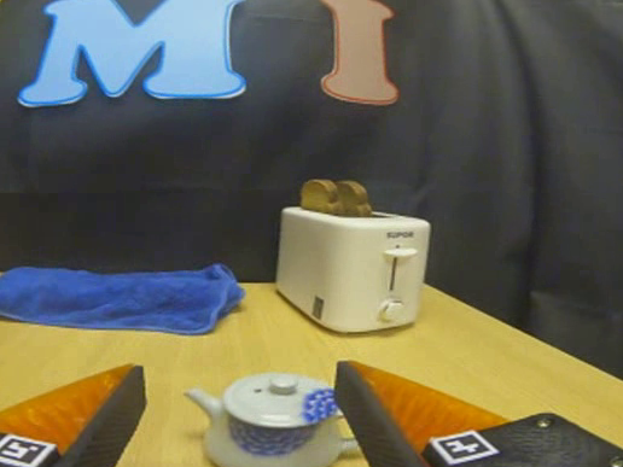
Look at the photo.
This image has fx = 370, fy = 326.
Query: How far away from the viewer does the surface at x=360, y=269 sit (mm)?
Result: 390 mm
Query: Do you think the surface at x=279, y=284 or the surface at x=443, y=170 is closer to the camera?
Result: the surface at x=279, y=284
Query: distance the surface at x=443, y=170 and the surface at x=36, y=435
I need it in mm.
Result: 680 mm
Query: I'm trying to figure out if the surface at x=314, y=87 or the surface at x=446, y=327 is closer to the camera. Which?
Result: the surface at x=446, y=327
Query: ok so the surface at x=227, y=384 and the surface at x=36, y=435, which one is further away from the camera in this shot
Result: the surface at x=227, y=384
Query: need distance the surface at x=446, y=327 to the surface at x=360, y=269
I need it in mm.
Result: 171 mm
